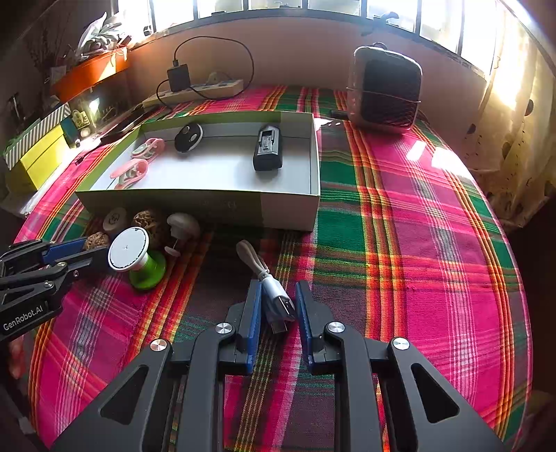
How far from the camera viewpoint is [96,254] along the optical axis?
0.117 m

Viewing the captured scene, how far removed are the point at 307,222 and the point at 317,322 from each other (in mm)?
79

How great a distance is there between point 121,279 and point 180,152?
6.56 inches

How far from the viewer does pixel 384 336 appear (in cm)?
10.6

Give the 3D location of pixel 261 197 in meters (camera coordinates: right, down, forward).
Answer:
(-0.010, -0.023, 0.133)

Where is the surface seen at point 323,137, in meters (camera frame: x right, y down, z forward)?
(0.060, -0.122, 0.249)

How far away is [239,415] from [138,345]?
2.96 inches

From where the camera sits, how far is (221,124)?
23.3 centimetres

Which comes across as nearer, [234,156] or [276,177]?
[276,177]

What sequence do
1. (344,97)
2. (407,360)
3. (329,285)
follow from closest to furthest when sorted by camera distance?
1. (407,360)
2. (329,285)
3. (344,97)

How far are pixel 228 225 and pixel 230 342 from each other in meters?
0.100

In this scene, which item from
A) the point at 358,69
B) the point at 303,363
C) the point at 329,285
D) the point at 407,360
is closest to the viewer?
the point at 407,360

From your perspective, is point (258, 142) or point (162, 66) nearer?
point (258, 142)

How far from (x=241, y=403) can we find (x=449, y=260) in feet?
0.606

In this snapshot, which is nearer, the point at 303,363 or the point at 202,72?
the point at 303,363

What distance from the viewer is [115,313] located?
0.370 feet

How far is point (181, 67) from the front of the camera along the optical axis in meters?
0.346

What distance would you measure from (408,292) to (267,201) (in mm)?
114

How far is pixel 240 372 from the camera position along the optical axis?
6.4 cm

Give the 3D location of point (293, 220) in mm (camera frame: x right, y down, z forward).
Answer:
(12, -9, 147)

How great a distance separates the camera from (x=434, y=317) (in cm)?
10.9

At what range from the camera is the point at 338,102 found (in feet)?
1.174

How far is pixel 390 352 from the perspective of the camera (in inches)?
2.48
